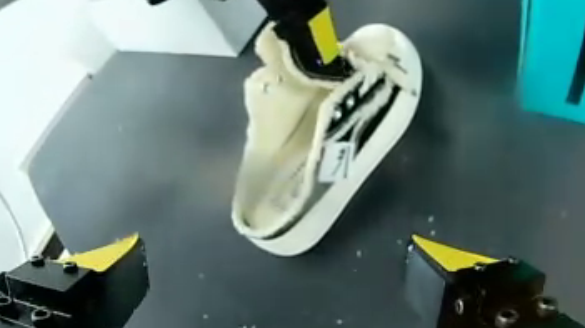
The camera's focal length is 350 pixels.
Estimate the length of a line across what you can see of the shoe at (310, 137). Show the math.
Physical size ≈ 13.5 cm
Opposite edges: (245, 131), (393, 146)
Size in pixels = √((393 − 245)² + (146 − 131)²) = 149 px
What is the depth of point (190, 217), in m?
0.376
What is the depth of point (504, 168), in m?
0.263
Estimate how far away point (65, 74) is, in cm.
125.7
